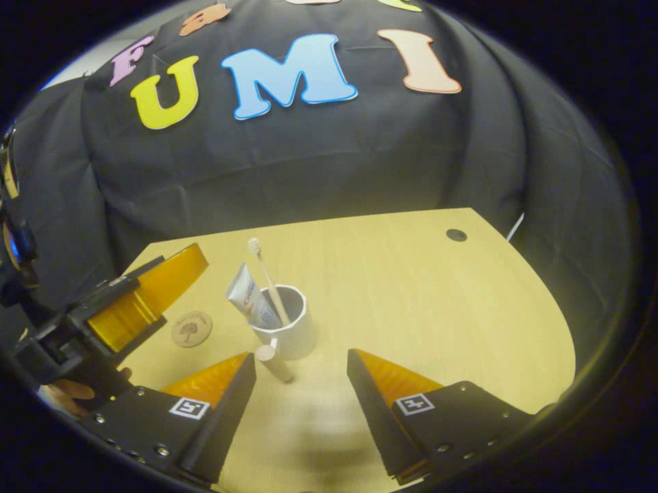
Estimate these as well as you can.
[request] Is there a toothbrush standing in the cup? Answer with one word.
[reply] Yes
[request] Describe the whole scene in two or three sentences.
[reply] A gripper with black and orange fingers reaches over a light wooden table holding a white cup with a toothbrush and a tube in it, and a round coaster lies nearby. Another similar orange and black gripper is visible on the left. Behind the table hangs a dark cloth decorated with large colourful letters.
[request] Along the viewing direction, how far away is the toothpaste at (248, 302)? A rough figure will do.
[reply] I'd say 20 cm.
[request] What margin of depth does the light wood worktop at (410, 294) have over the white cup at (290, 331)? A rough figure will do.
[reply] Depth difference is 13 cm.
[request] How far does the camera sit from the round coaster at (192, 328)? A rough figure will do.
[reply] It's about 33 cm away.
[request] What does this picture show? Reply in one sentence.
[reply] It shows a wide-angle view past gripper fingers of a wooden table with a few small items on it, in front of a dark cloth backdrop with colourful letters.
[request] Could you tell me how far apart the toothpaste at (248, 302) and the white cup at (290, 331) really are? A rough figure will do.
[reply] Best guess: 7 cm.
